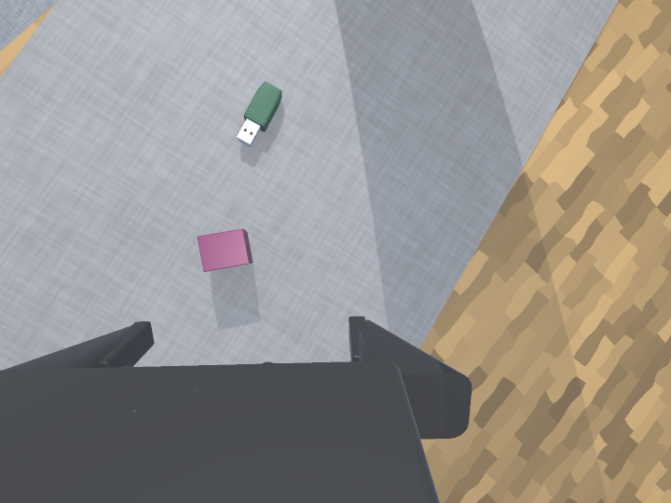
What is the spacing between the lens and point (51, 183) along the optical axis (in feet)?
0.613

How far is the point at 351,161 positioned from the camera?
0.693 ft

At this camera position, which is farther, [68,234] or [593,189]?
[593,189]

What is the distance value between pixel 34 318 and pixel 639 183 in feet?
1.235

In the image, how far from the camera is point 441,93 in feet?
0.723

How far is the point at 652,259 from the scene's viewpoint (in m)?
0.243

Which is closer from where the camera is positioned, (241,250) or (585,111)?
(241,250)

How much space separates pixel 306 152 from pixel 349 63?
0.060 m

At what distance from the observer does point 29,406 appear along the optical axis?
69 millimetres

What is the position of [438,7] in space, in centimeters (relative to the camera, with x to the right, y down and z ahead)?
(6.4, -15.1, 22.1)

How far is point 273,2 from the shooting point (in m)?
0.206

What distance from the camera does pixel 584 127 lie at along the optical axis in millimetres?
237

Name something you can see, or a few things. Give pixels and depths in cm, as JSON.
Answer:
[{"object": "plug", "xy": [259, 113], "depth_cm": 19.4}, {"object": "block", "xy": [225, 250], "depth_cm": 17.7}]

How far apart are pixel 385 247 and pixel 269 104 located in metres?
0.103

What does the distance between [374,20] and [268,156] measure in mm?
105

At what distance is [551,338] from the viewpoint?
0.231 meters

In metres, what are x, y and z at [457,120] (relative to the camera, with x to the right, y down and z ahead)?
(0.076, -0.081, 0.222)

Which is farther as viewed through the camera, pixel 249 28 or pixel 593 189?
pixel 593 189
